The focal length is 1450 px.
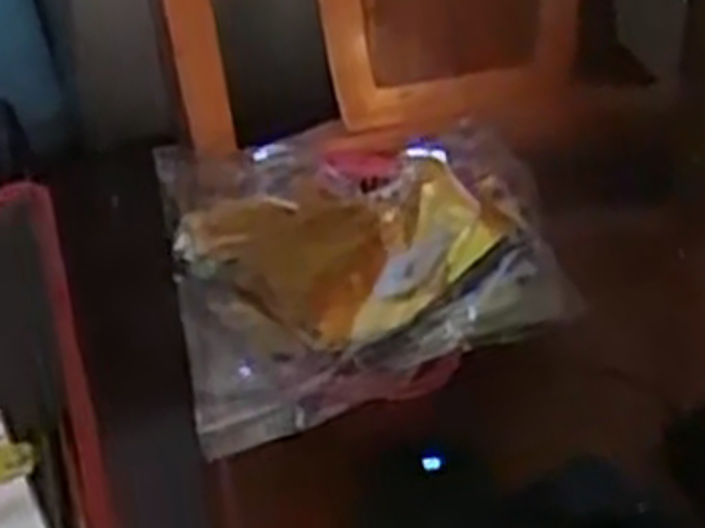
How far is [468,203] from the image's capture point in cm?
92.8

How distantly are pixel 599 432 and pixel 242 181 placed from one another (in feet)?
0.919

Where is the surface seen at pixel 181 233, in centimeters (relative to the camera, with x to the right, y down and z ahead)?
(-10.5, -1.8, 89.0)

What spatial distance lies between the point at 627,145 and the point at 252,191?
1.046 feet

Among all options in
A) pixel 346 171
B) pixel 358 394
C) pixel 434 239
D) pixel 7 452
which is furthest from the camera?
pixel 346 171

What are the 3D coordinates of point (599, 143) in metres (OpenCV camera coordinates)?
(0.187, -0.091, 1.096)

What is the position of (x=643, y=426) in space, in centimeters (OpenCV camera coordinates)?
(18.1, 10.1, 89.7)

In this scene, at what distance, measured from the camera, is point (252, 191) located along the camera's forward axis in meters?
0.947

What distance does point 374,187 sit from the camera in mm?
1006

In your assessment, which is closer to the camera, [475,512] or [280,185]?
[475,512]

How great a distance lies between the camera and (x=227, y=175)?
94.5cm

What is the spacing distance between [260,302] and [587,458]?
8.64 inches

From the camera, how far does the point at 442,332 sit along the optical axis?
2.720ft

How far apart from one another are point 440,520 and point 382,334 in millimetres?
113

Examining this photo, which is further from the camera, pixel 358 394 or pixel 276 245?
pixel 276 245

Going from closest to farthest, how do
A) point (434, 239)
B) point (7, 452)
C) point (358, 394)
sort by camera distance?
point (7, 452) < point (358, 394) < point (434, 239)

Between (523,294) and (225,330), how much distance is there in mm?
175

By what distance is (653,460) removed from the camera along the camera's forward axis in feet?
2.821

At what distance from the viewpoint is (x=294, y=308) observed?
2.874ft

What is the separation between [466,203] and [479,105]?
0.149m

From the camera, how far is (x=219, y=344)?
0.836 metres

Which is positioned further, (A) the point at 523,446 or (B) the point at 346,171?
(B) the point at 346,171

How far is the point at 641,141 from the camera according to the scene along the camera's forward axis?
1.105 meters
